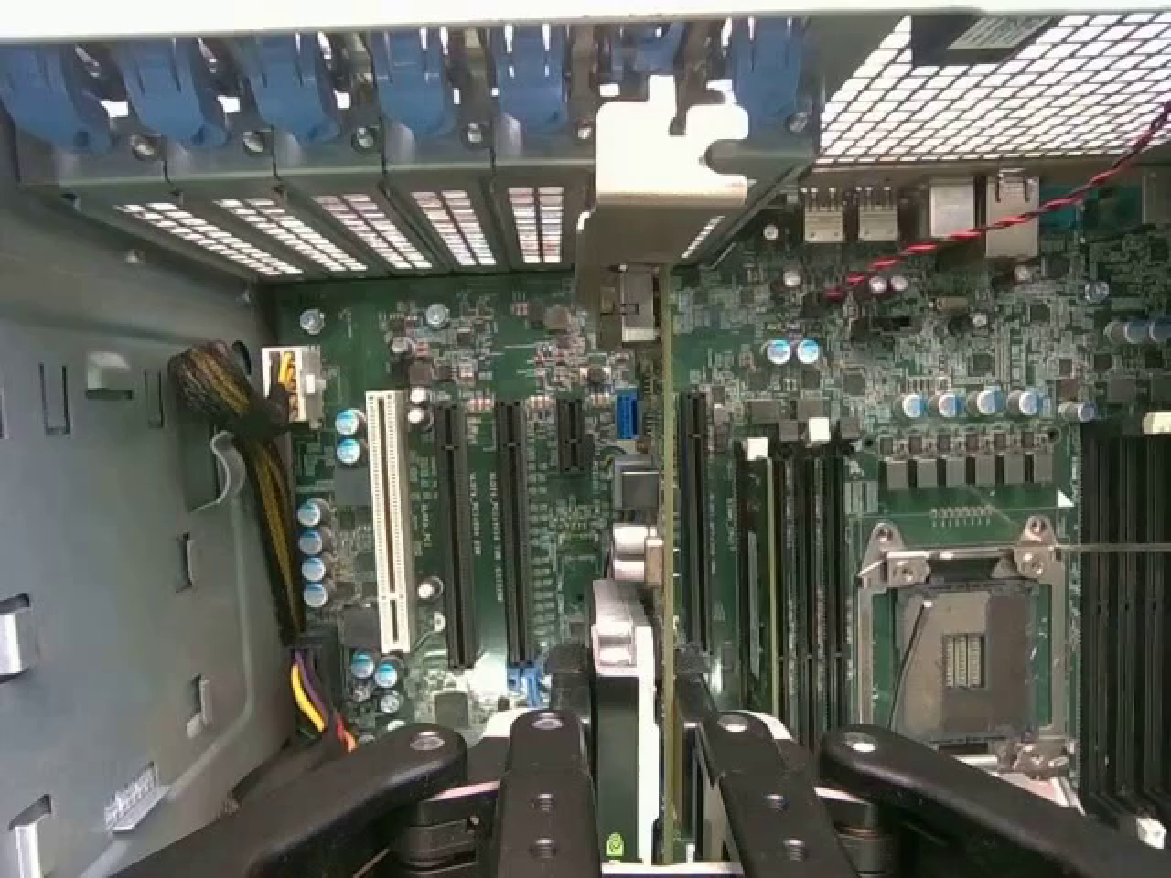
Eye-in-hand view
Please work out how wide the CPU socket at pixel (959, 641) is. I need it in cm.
About 7.7 centimeters.
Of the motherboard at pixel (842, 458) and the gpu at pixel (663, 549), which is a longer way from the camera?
The motherboard.
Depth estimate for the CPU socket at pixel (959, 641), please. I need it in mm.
About 255 millimeters.
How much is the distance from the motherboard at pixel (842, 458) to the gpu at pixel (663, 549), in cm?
About 12.4 centimeters.
